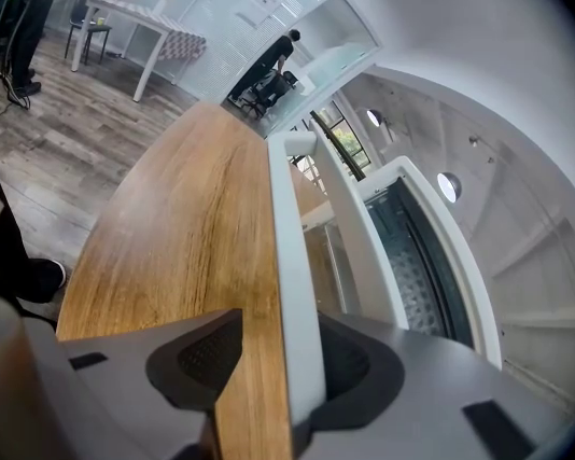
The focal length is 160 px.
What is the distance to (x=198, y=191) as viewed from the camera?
0.23 metres

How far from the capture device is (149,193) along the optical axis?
168 millimetres

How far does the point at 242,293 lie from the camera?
0.22 m

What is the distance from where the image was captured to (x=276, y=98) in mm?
2795

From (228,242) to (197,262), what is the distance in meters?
0.06

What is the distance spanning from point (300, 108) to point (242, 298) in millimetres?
2682

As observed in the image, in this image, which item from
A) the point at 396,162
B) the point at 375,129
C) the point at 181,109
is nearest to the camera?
the point at 396,162

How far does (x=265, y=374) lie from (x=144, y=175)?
32.7cm

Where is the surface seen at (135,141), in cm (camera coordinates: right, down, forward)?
(-113.9, -68.3, 83.4)

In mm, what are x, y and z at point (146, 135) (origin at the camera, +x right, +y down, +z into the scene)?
(-1132, -790, 934)

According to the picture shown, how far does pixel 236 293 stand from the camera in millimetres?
211

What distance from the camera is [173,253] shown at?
16.8 cm

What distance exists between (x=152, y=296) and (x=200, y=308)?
0.06 metres

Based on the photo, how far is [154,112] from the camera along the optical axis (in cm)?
106.3

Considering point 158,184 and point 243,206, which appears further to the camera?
point 243,206

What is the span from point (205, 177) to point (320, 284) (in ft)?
0.90

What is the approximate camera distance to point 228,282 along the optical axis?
8.25 inches

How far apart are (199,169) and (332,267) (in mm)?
289

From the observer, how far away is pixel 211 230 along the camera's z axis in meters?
0.23

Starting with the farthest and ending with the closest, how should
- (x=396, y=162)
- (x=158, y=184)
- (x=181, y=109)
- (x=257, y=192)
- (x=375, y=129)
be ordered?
(x=375, y=129) > (x=181, y=109) > (x=257, y=192) > (x=396, y=162) > (x=158, y=184)

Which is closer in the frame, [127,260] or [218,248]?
[127,260]

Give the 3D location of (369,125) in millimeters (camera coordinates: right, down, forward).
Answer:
(2718, -3341, 4494)

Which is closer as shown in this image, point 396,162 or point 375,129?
point 396,162
